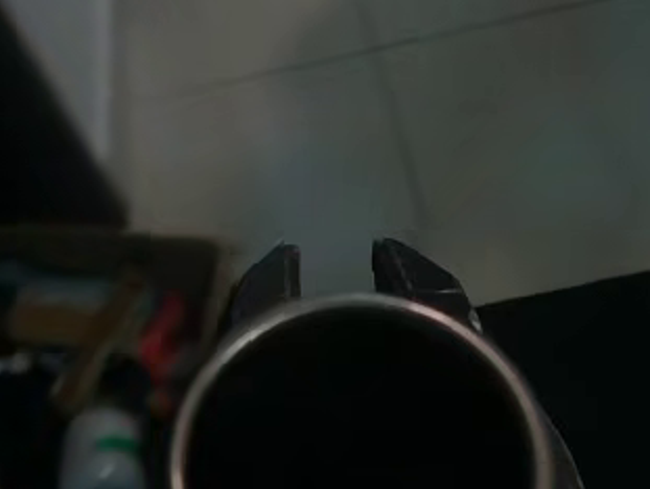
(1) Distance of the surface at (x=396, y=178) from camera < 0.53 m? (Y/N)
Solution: N
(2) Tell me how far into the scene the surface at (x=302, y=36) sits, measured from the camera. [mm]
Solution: around 892 mm
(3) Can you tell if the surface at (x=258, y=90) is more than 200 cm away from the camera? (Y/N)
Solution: N
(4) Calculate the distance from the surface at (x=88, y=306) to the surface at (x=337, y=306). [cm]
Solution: around 57.6 cm
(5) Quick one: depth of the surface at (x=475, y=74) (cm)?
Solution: around 85.2 cm
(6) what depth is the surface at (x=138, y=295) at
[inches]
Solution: around 23.7 in
